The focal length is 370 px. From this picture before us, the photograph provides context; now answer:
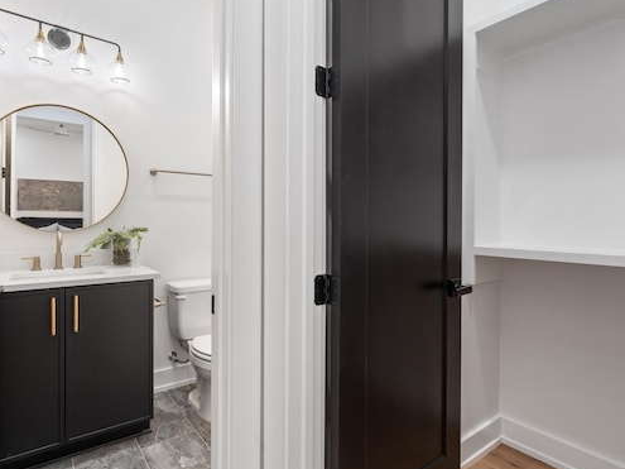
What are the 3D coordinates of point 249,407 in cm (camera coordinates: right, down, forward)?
(-19, 51, 111)

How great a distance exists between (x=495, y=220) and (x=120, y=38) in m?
2.45

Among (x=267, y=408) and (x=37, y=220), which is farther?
(x=37, y=220)

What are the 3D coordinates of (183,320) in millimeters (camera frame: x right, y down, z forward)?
(-817, 539, 2306)

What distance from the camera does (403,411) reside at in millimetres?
1301

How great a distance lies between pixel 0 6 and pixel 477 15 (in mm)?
2497

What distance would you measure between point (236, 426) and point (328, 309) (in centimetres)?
44

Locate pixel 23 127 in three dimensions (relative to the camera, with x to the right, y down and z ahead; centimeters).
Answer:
(-163, -60, 195)

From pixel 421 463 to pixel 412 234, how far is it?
82 centimetres

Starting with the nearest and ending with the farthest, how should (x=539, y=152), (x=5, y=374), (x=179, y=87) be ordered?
1. (x=5, y=374)
2. (x=539, y=152)
3. (x=179, y=87)

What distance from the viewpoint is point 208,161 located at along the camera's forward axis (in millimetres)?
2653

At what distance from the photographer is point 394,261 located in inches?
48.4

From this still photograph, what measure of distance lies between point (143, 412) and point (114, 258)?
86 cm

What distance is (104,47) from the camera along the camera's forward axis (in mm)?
2181

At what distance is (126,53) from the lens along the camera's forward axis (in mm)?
2266

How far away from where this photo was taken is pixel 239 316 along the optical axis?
1085 millimetres

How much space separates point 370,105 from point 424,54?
413mm

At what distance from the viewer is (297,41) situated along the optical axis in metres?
1.04

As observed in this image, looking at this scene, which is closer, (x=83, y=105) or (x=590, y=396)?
(x=590, y=396)

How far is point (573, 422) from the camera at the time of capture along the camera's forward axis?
182 centimetres

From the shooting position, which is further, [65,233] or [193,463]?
[65,233]

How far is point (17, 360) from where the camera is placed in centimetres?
155

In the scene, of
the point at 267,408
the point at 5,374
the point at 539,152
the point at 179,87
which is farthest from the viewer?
the point at 179,87
